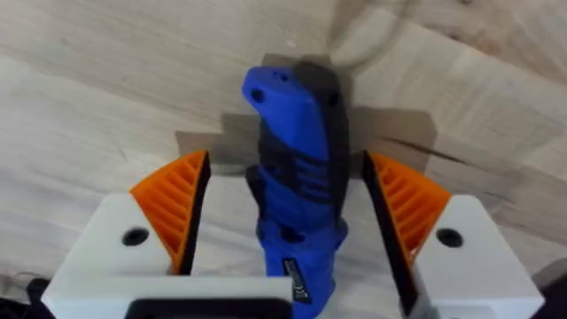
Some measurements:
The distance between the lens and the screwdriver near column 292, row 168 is 18.1 centimetres.
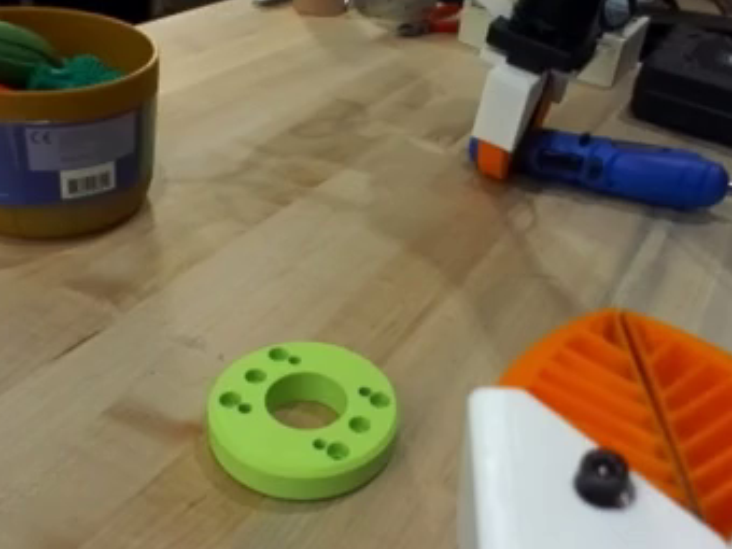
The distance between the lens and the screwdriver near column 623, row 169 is 57.4 centimetres.
